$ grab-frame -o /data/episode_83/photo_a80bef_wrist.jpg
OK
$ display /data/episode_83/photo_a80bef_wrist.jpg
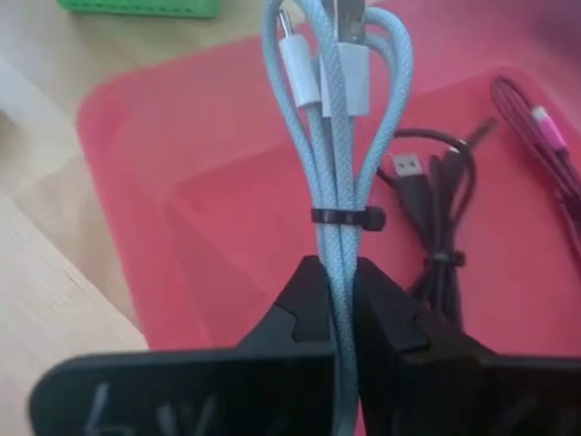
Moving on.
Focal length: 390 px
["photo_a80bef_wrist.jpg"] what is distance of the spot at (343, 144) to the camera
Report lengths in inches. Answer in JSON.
{"result_in": 3.9}
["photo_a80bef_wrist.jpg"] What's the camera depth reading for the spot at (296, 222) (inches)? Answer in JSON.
{"result_in": 7.7}
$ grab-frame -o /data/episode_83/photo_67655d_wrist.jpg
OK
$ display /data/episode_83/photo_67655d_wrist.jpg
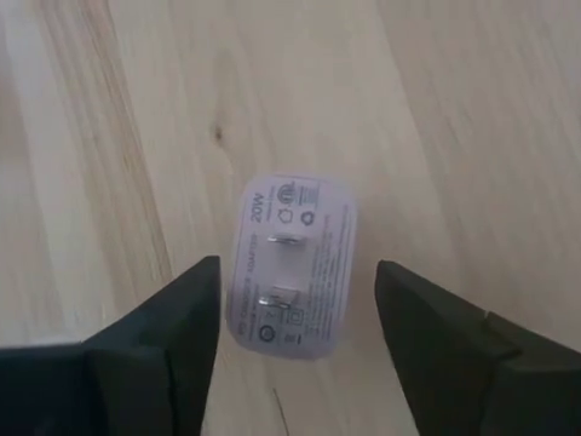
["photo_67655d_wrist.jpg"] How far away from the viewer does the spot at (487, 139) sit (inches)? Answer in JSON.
{"result_in": 5.1}
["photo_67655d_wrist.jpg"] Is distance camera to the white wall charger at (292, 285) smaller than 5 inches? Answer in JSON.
{"result": true}
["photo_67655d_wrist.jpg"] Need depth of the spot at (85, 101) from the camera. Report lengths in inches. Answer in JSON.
{"result_in": 6.0}
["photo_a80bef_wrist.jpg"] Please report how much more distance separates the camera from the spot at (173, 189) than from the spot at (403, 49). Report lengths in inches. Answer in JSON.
{"result_in": 3.8}
